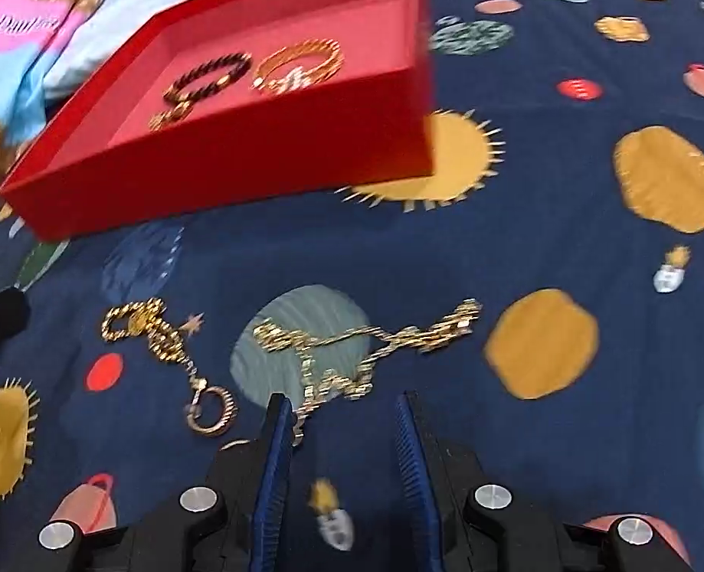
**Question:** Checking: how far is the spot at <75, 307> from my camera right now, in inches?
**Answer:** 8.2 in, roughly.

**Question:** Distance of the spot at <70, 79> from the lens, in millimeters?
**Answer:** The spot at <70, 79> sits about 411 mm away.

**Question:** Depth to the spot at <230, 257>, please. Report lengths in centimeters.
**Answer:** I'd say 19.2 cm.

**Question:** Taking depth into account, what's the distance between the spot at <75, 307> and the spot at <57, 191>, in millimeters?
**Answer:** Around 62 mm, point to point.

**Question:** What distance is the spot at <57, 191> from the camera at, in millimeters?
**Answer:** I'd say 210 mm.

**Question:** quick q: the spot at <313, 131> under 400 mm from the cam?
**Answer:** Yes.

